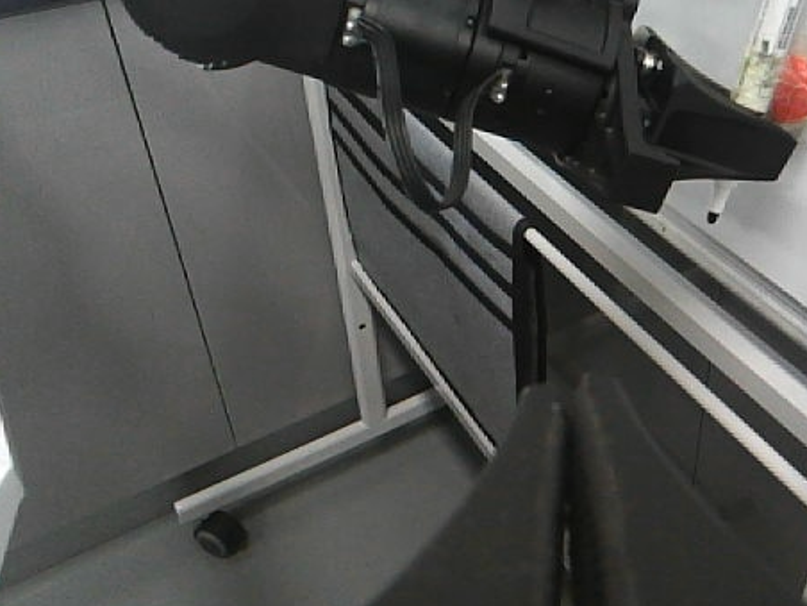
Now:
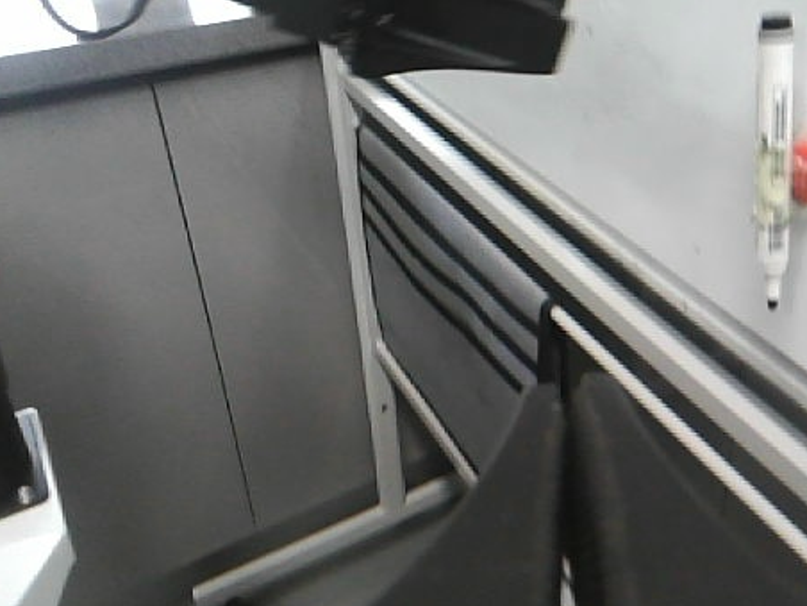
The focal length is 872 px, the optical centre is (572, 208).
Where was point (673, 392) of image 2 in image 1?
[651, 314]
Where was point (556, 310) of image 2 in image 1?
[529, 231]
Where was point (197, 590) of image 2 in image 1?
[179, 505]
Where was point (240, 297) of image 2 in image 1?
[207, 217]
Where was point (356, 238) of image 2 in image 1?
[326, 155]
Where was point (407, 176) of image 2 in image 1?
hidden
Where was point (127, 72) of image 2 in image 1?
out of view
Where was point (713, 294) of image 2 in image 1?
[692, 214]
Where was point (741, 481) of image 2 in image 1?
[719, 404]
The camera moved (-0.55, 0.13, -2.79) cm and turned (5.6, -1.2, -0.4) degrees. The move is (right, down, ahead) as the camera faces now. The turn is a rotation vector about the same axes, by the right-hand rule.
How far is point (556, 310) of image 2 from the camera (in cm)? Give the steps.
In image 1: (529, 231)
Lens distortion: small
With the camera's turn undone = (529, 231) rotated by (-5.6, 1.2, 0.4) degrees = (547, 316)
Disparity in x = 547 - 556 = -9 px, too small to triangulate
Estimated depth ≈ 66.2 cm
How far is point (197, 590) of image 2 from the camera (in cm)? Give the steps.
In image 1: (179, 505)
Lens distortion: small
With the camera's turn undone = (179, 505) rotated by (-5.6, 1.2, 0.4) degrees = (184, 598)
Disparity in x = 184 - 197 = -13 px
Pixels from centre = 184 - 572 = -388 px
Depth = (focal length · move right - pixels from centre · move ahead) / disparity = (872 · (-0.55) - (-388) · (-2.79)) / (-13) = (-479.6 - 1082.52) / (-13) = -1562.12 / (-13) = 120.2 cm
